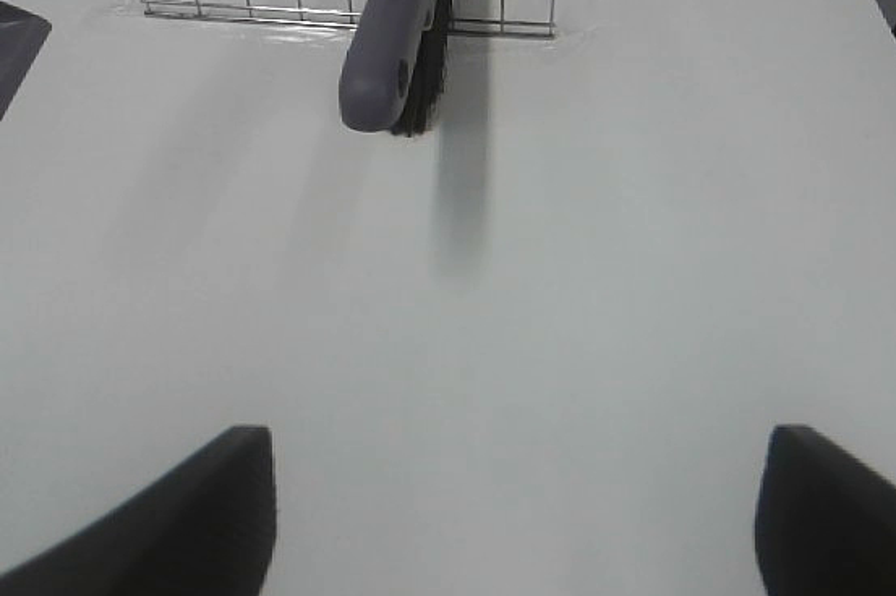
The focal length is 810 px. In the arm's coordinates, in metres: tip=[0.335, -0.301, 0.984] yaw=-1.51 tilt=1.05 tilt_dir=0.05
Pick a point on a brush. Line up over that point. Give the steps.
Brush: at (397, 28)
Going straight down, the gripper lands: below the picture
Gap right in the picture ≈ -0.048 m
Gap up in the picture ≈ 0.275 m
Picture right, in the arm's axes = (cos(yaw), sin(yaw)) = (cos(-1.51), sin(-1.51)) = (0.061, -0.998)
Picture up, in the arm's axes = (-sin(yaw), cos(yaw)) = (0.998, 0.061)
Move = gap right · picture right + gap up · picture up = -0.048 · (0.061, -0.998) + 0.275 · (0.998, 0.061) = (0.272, 0.065) m
New position = tip + move = (0.335, -0.301) + (0.272, 0.065) = (0.607, -0.236) m
Distance to move = √(0.272² + 0.065²) = 0.280 m
Lined up before the move (within 0.02 m)? 0.280 ≥ 0.02, so no
